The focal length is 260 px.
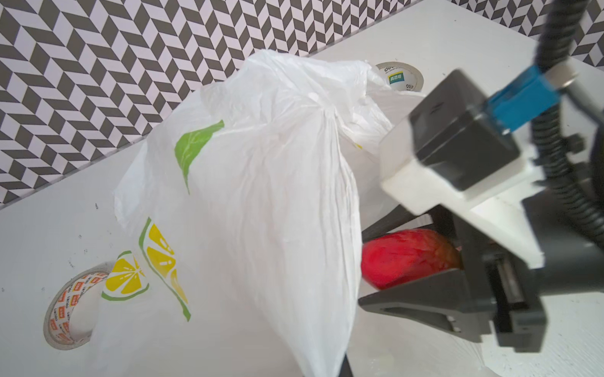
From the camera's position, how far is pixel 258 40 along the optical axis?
56.0 centimetres

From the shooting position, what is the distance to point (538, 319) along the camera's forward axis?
10.6 cm

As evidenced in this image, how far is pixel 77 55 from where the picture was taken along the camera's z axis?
43.6 cm

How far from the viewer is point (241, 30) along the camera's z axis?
1.750 feet

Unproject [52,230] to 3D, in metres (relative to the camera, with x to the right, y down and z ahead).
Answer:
(-0.396, 0.065, 0.437)

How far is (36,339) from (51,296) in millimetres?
51

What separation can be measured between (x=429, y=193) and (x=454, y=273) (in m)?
0.059

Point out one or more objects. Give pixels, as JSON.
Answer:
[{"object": "plastic bag", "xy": [264, 193]}]

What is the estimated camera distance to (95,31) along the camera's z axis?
430 mm

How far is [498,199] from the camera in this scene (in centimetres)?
11.5

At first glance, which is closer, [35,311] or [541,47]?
[541,47]

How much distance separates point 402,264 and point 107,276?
1.298 feet

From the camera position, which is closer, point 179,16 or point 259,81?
point 259,81

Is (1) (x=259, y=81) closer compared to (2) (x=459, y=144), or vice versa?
(2) (x=459, y=144)

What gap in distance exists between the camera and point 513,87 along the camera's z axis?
9.1 cm

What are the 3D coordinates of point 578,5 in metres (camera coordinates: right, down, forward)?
(0.082, -0.051, 0.074)

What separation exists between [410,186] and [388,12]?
0.738 m

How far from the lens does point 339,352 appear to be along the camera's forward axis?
7.7cm
